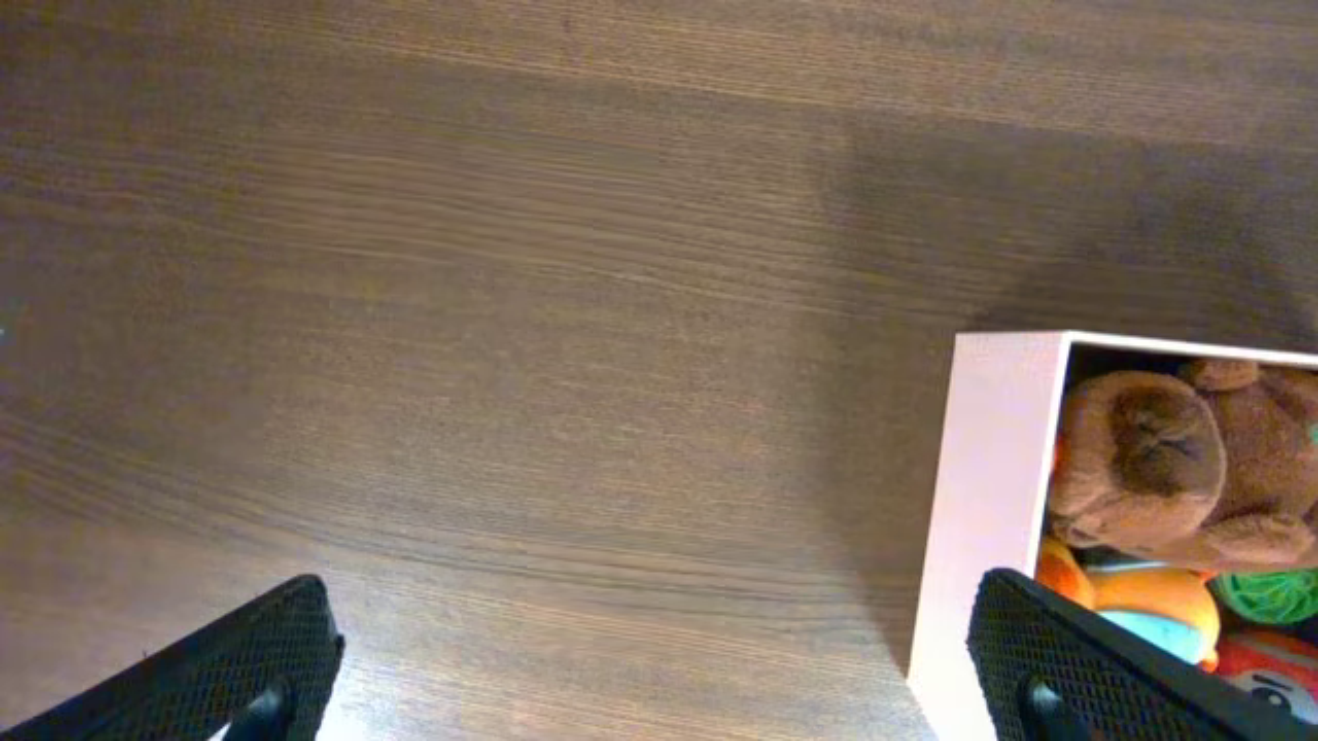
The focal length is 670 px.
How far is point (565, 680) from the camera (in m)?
0.364
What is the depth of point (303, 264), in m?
0.366
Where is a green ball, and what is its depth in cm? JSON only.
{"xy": [1269, 597], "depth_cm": 30.8}
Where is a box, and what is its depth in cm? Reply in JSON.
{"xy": [1010, 367], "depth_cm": 27.7}
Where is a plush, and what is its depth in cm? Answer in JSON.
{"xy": [1183, 486], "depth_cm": 24.2}
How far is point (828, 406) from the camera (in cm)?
35.0
